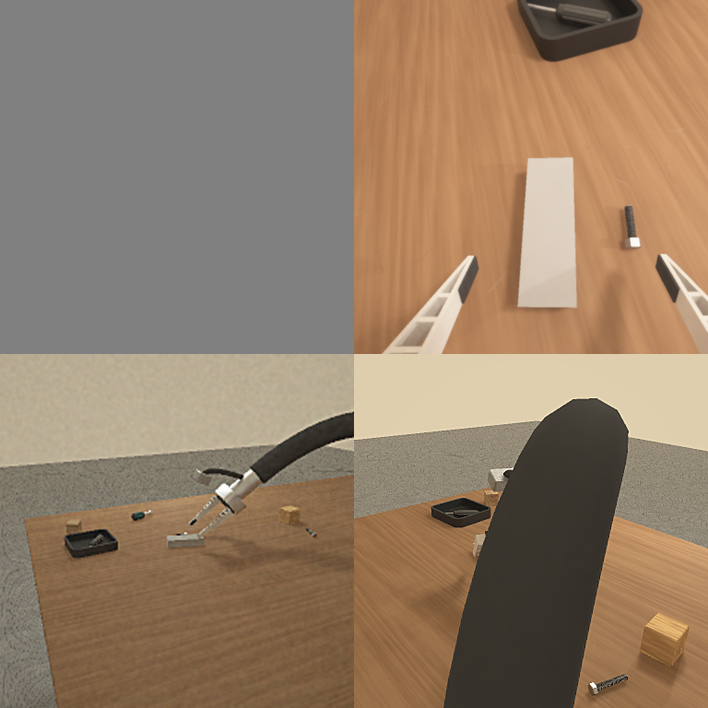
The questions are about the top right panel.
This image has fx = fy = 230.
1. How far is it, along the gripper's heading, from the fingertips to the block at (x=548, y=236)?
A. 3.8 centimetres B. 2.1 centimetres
B
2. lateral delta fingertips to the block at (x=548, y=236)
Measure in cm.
1.1 centimetres to the left
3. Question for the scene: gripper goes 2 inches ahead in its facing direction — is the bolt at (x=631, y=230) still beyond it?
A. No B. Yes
A
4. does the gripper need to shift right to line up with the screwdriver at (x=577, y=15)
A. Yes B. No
A
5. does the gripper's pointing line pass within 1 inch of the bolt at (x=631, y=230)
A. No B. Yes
A
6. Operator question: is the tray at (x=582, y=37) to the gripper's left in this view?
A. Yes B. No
B
